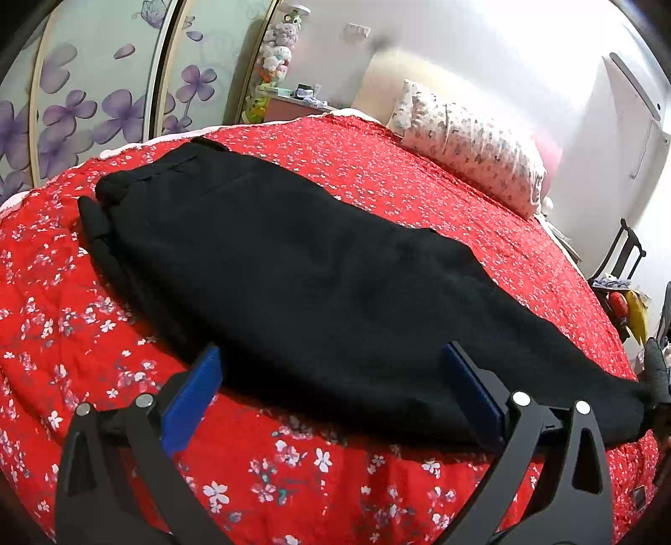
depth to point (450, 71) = 1173mm.
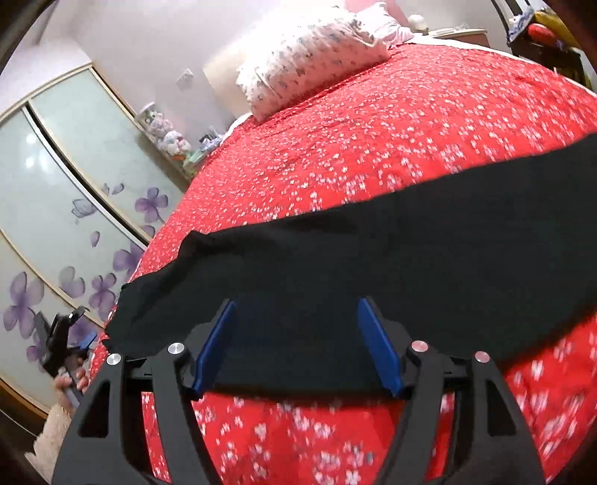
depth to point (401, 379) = 60mm.
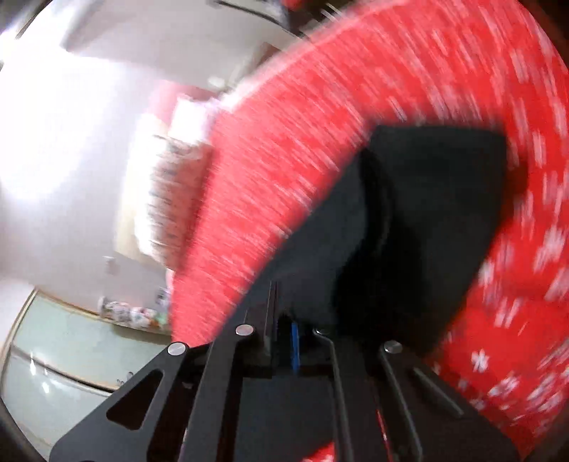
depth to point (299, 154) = 276mm.
